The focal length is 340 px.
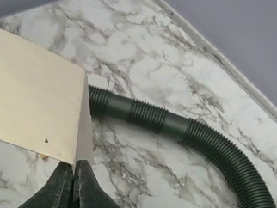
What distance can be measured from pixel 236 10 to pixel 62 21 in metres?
0.366

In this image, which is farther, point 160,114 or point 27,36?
point 27,36

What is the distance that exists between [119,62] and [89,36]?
0.319 feet

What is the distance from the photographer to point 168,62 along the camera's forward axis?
72.3 cm

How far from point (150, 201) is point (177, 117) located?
0.483 feet

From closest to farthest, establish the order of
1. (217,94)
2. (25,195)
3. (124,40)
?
(25,195), (217,94), (124,40)

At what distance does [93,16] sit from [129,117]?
12.54 inches

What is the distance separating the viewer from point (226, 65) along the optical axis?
2.416 feet

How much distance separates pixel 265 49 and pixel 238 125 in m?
0.151

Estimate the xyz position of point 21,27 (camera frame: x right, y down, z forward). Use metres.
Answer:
(-0.260, -0.169, 0.728)

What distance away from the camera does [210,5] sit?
2.444ft

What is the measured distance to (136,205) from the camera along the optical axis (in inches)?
20.54

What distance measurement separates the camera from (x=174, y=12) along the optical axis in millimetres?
826

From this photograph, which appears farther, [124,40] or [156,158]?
[124,40]

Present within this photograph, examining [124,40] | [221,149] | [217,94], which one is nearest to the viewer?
[221,149]

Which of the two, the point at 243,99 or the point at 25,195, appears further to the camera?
the point at 243,99

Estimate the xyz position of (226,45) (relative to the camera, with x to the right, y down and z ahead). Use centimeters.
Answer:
(18.1, -12.0, 74.4)

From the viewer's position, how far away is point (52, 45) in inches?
27.84

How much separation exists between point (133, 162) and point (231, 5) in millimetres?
369

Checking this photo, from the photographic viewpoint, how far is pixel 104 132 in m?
0.594

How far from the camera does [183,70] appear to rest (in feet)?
2.344

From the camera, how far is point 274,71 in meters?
0.667

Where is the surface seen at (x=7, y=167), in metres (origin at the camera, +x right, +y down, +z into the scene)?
(-0.214, 0.103, 0.525)
